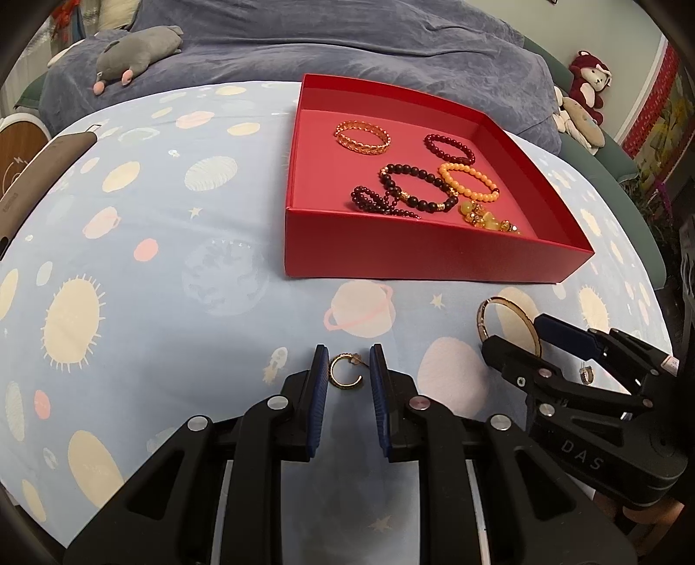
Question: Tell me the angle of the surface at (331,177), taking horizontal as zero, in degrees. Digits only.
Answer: 2

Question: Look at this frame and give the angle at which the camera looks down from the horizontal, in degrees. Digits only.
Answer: 57

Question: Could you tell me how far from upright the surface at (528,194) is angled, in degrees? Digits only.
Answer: 2

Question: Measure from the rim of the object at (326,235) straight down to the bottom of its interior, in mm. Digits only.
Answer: 50

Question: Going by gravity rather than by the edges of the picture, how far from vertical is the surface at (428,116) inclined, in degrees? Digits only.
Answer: 5

